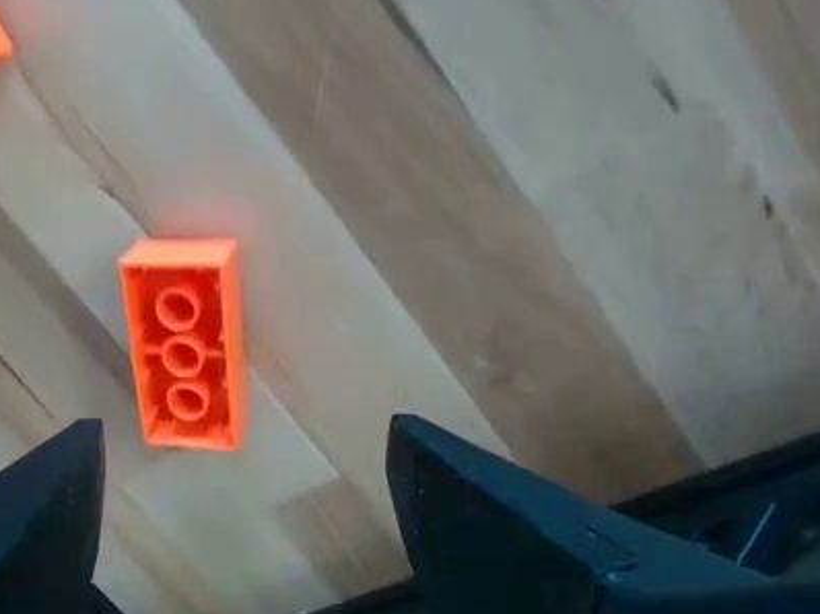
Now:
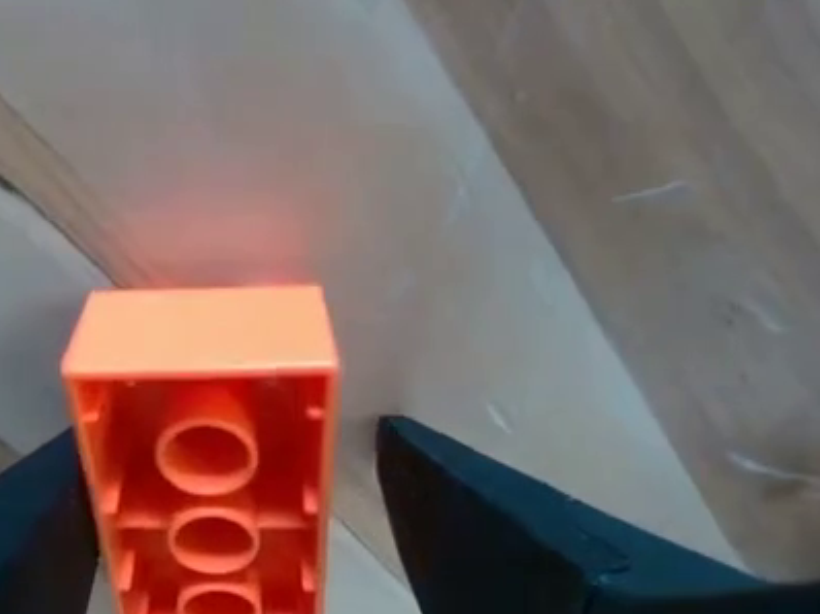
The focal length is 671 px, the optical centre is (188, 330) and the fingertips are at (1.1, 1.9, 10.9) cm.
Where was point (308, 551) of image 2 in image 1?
[227, 369]
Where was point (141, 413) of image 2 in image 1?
[149, 285]
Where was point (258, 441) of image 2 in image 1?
[197, 303]
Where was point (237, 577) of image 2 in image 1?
[195, 382]
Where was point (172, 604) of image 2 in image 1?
[164, 396]
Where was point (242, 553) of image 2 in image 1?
[194, 366]
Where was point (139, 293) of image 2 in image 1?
[158, 240]
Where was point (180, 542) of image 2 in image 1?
[167, 359]
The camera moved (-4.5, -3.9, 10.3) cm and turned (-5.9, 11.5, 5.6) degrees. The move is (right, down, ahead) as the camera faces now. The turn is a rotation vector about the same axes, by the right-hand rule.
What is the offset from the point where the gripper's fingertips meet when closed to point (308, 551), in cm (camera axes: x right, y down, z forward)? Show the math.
Match in image 1: (227, 369)
Lens distortion: small
With the camera's turn undone = (227, 369) rotated by (5.9, -11.5, -5.6) degrees = (92, 302)
Parallax in y = 302 - 551 = -249 px
Pixels from centre = 302 - 330 = -28 px
Depth = (focal length · move down - pixels from centre · move ahead) / parallax = (671 · (-3.9) - (-28) · 10.3) / (-249) = (-2616.9 - (-288.4)) / (-249) = -2328.5 / (-249) = 9.4 cm
Right of the camera = (x - centre x) · depth / focal length = (308 - 188) · 9.4 / 671 = 1.7 cm
Down from the camera = (y - centre y) · depth / focal length = (551 - 330) · 9.4 / 671 = 3.1 cm
From the fingertips = (right, down, depth) - fingertips = (1.7, 3.1, 9.4) - (1.1, 1.9, 10.9) = (0.6, 1.2, -1.5) cm
Between the fingers? yes
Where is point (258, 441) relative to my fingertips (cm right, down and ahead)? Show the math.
Match in image 1: (197, 303)
Lens distortion: small
With the camera's turn undone = (197, 303) rotated by (5.9, -11.5, -5.6) degrees = (54, 238)
Parallax in x = 54 - 258 = -204 px
Pixels from centre = 54 - 188 = -134 px
Depth = (focal length · move right - pixels from centre · move ahead) / parallax = (671 · (-4.5) - (-134) · 10.3) / (-204) = (-3019.5 - (-1380.2)) / (-204) = -1639.3 / (-204) = 8.0 cm
Right of the camera = (x - centre x) · depth / focal length = (258 - 188) · 8.0 / 671 = 0.8 cm
Down from the camera = (y - centre y) · depth / focal length = (441 - 330) · 8.0 / 671 = 1.3 cm
From the fingertips = (right, down, depth) - fingertips = (0.8, 1.3, 8.0) - (1.1, 1.9, 10.9) = (-0.3, -0.6, -2.9) cm
Between the fingers? maybe
